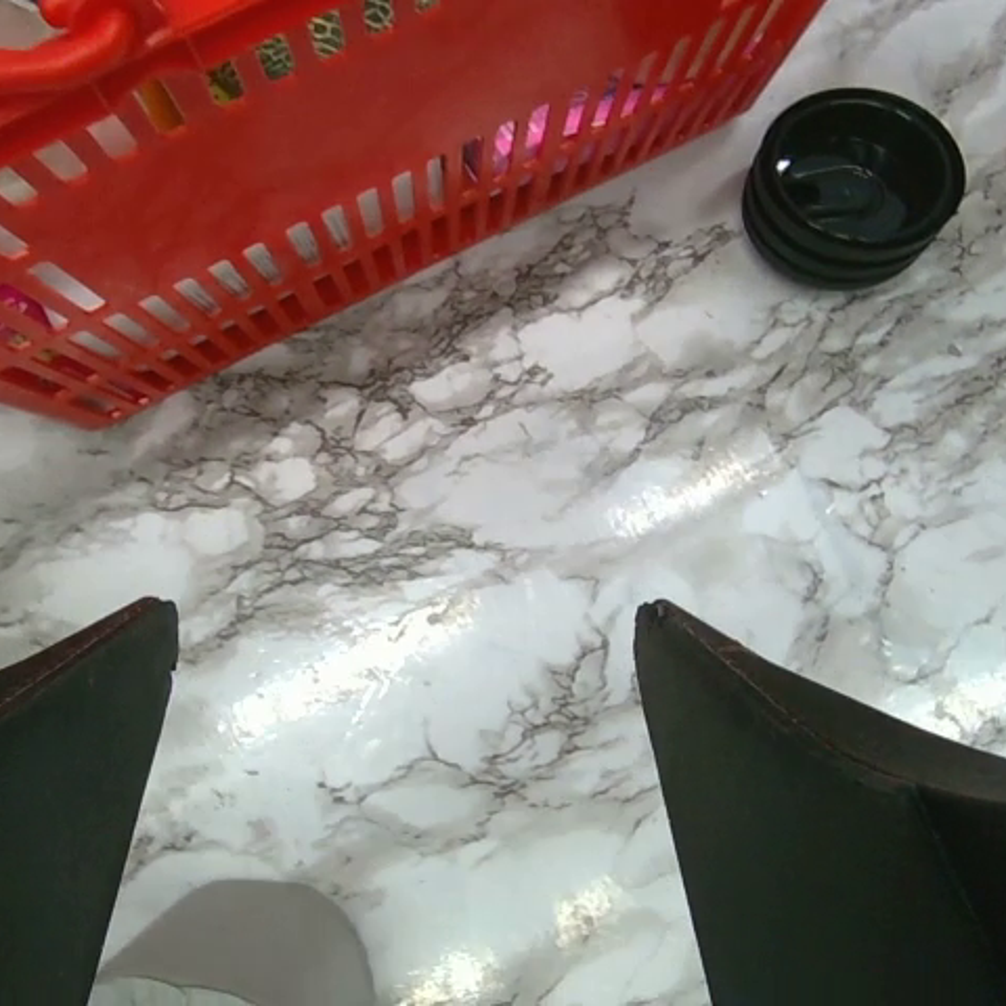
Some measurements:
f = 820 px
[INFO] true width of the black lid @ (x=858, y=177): 85 millimetres
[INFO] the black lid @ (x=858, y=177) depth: 385 millimetres
